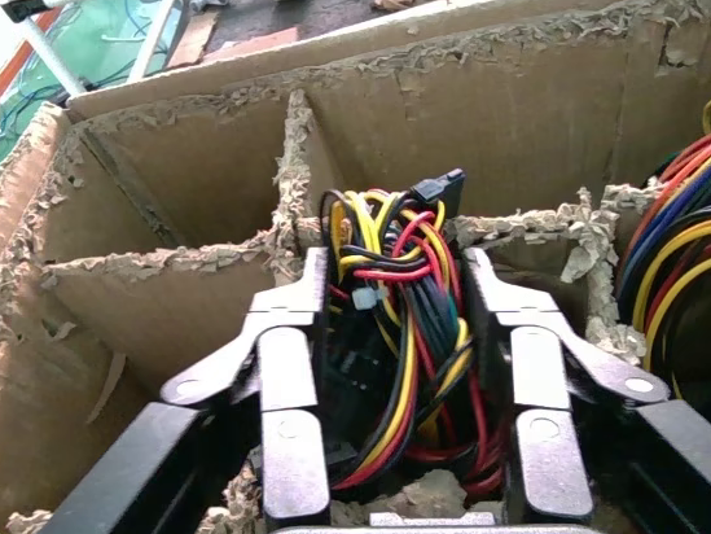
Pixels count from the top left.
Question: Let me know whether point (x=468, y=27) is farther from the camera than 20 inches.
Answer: No

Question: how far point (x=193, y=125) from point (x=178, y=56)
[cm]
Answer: 138.0 centimetres

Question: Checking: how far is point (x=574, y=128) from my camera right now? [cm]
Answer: 22.6 centimetres

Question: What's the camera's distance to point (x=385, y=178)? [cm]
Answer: 25.2 centimetres

